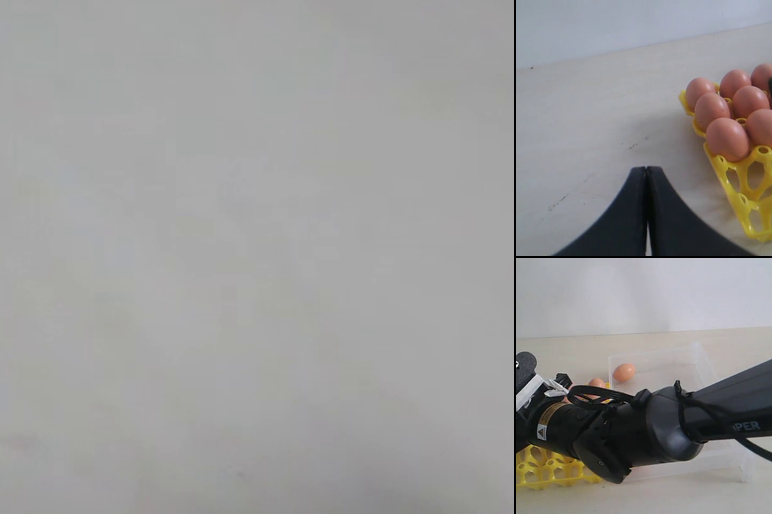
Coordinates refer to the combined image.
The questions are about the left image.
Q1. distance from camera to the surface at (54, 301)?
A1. ~0.421 m

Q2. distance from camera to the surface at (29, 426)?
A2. ~0.370 m

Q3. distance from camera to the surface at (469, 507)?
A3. ~0.363 m

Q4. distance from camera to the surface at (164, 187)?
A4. ~0.487 m

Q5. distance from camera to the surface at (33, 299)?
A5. ~0.421 m

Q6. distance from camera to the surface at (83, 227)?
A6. ~0.459 m

